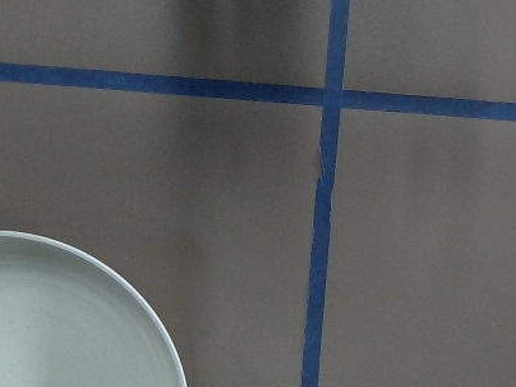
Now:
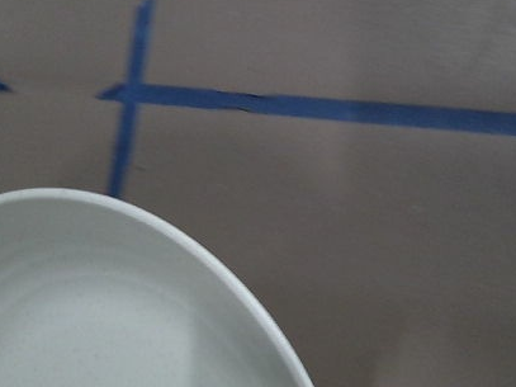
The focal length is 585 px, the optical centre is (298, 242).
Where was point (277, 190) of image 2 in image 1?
out of view
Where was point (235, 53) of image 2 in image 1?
out of view
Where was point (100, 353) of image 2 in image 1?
out of view
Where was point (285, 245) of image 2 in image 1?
out of view
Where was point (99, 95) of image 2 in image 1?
out of view
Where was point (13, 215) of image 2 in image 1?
out of view
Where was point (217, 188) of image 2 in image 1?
out of view
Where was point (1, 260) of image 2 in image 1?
out of view
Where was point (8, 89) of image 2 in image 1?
out of view
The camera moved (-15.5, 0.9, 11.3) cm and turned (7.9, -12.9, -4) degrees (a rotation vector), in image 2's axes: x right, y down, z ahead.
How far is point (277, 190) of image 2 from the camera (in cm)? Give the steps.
Same point in image 1: out of view, so can't triangulate
Estimated depth ≈ 26.4 cm
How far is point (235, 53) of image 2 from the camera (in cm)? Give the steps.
Same point in image 1: out of view, so can't triangulate
Estimated depth ≈ 27.3 cm
